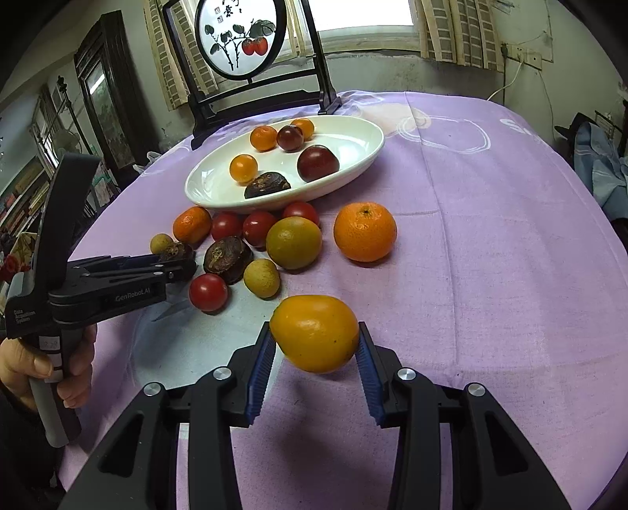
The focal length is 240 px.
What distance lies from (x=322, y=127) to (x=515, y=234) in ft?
1.01

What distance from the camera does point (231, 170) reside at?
0.27 meters

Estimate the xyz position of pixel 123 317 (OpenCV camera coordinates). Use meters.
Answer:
(-0.199, 0.052, 0.188)

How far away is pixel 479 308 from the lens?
128 millimetres

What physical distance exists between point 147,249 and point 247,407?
0.905ft

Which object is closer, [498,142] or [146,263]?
[146,263]

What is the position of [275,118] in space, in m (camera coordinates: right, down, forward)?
(-0.091, -0.340, 0.473)

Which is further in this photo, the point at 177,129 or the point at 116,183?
the point at 116,183

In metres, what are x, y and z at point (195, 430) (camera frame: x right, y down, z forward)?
(-0.032, 0.044, 0.048)

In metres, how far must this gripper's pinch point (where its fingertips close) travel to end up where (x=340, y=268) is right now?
0.06

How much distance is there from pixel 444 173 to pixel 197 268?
27.2 centimetres

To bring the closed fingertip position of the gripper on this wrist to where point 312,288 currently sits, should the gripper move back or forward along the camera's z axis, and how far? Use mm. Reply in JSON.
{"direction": "forward", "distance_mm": 39}

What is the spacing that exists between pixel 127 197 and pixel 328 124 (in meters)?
0.45

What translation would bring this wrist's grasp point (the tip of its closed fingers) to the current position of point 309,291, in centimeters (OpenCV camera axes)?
(-0.5, -2.0, 3.9)

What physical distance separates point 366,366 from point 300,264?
9.6 cm

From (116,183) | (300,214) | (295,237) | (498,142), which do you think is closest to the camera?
(295,237)

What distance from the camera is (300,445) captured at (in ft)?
0.34

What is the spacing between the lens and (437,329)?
0.13 m

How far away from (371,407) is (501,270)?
0.14m

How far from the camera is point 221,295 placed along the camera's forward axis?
0.541ft

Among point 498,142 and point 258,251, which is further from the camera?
point 498,142

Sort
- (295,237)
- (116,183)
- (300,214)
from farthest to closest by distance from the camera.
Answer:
(116,183) > (300,214) > (295,237)

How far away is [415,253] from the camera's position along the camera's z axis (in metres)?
0.17

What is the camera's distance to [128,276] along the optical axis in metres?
0.12

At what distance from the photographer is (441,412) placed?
0.201 feet

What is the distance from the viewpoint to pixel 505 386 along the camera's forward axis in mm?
92

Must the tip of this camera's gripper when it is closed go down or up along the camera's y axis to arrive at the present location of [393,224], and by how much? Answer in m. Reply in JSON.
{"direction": "up", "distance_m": 0.065}
